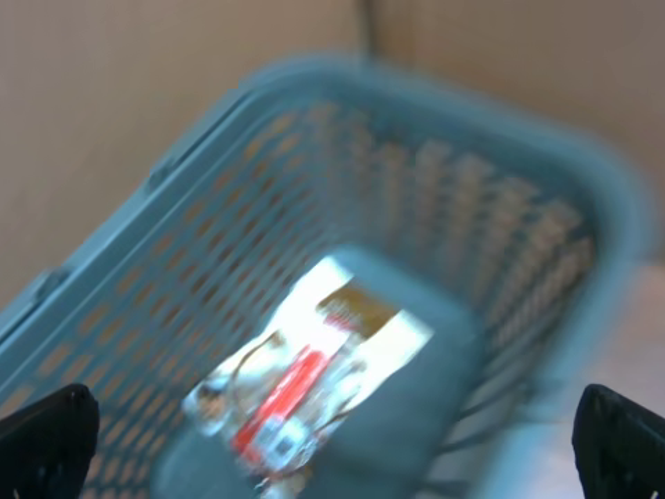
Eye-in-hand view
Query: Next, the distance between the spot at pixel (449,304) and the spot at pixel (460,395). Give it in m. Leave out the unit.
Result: 0.099
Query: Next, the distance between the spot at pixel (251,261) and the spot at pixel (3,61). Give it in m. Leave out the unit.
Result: 0.251
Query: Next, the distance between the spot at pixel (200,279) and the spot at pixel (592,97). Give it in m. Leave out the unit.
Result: 0.424
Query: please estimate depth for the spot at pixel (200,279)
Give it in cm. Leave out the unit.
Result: 40.0
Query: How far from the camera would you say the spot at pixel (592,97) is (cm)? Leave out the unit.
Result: 45.3
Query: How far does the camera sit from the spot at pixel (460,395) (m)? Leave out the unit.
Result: 0.453
